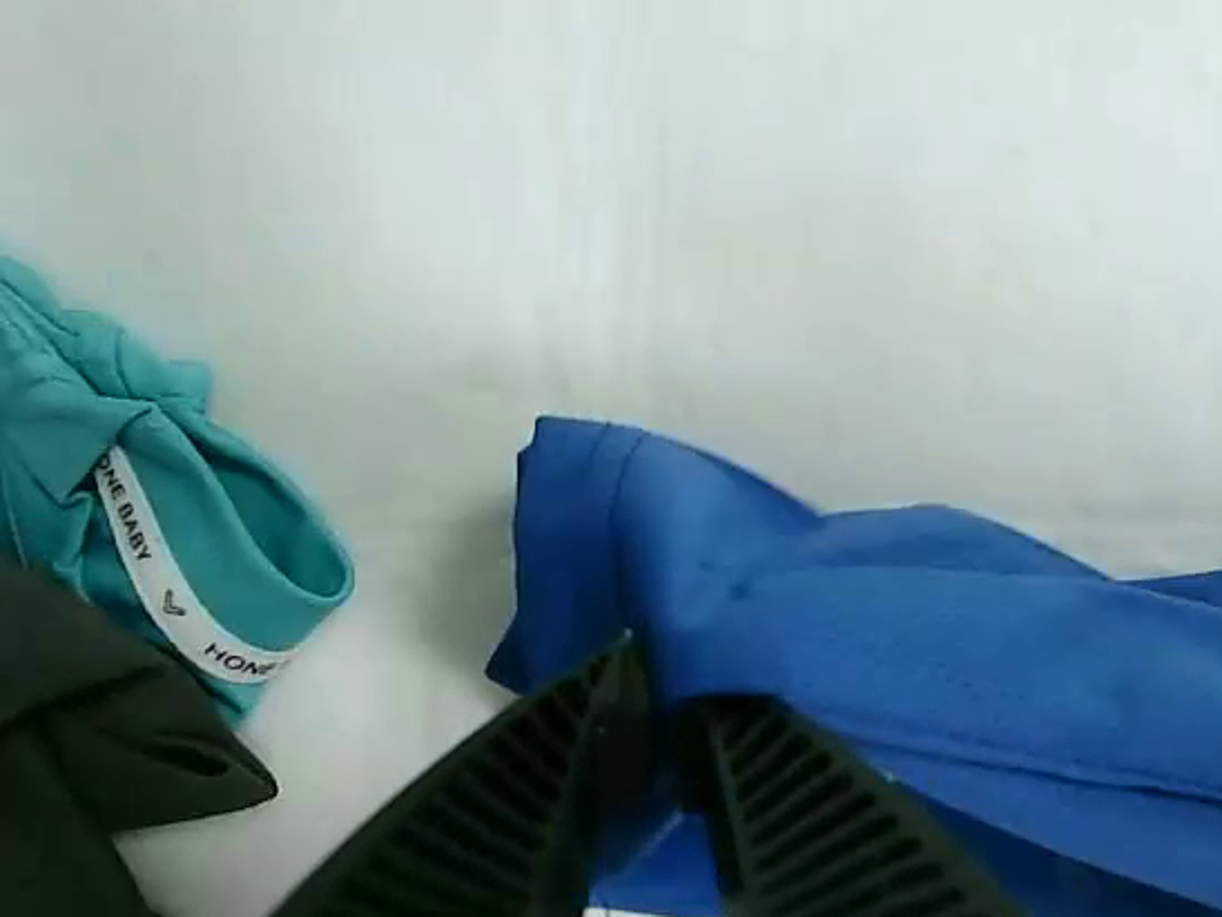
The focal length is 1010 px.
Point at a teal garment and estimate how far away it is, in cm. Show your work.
Location: (85, 391)
Endpoints: (63, 580), (208, 380)
Size in the image = sqrt((208 - 63)**2 + (580 - 380)**2) = 247 px
Actual size ~ 4.8 cm
Distance = focal length * actual size / size in the image = 1010 * 4.8 / 247 = 19.6 cm
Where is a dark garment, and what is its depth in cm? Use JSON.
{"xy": [117, 746], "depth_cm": 19.1}
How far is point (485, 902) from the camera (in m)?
0.088
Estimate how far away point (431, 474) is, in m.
0.208
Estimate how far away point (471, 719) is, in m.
0.210
